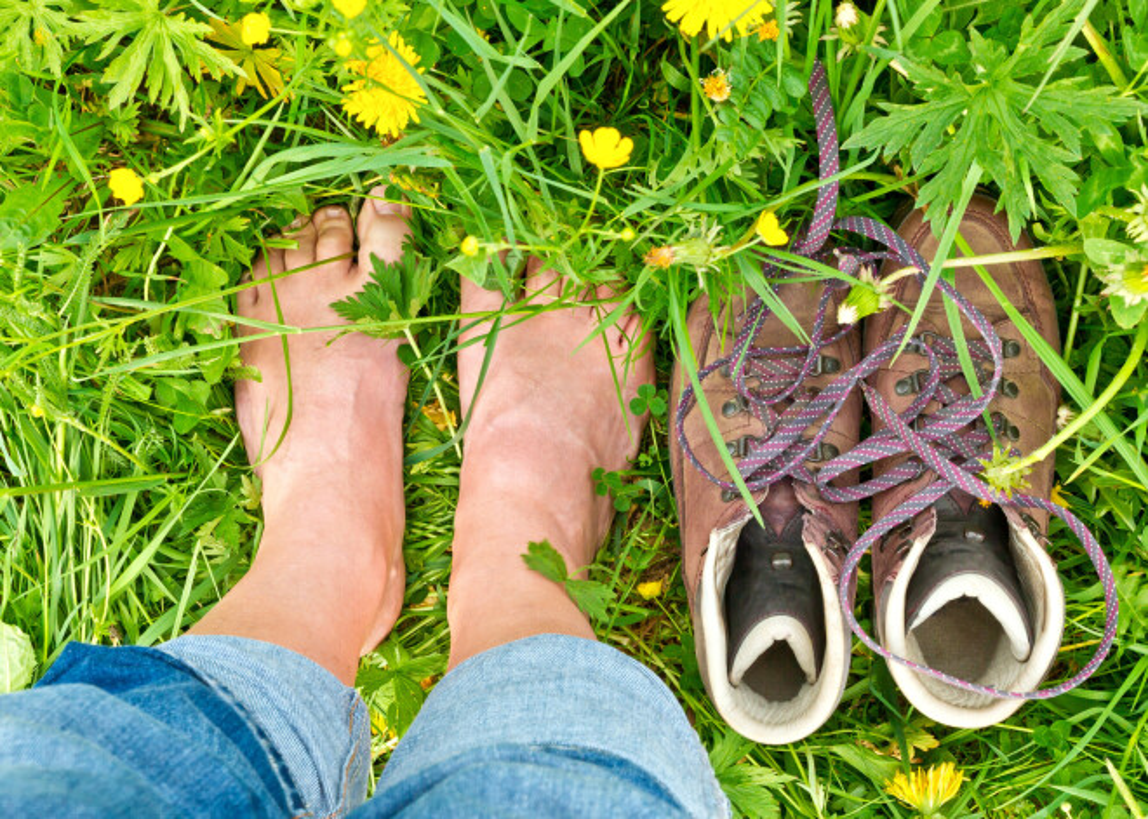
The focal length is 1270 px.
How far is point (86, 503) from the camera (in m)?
0.671
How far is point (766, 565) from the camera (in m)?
0.645
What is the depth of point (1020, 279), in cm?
64.0
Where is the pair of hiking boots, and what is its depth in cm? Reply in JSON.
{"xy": [809, 531], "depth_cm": 63.7}
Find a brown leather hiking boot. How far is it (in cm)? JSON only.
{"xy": [959, 541], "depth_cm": 62.3}
